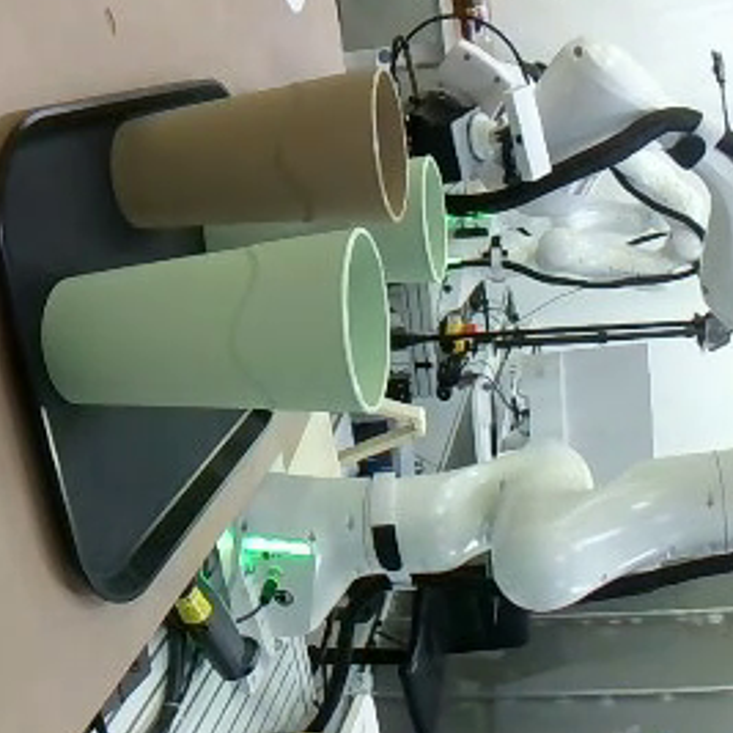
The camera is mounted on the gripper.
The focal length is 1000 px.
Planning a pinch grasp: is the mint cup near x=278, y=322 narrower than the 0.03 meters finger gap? no
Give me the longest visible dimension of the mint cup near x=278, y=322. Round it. approx. 0.17 meters
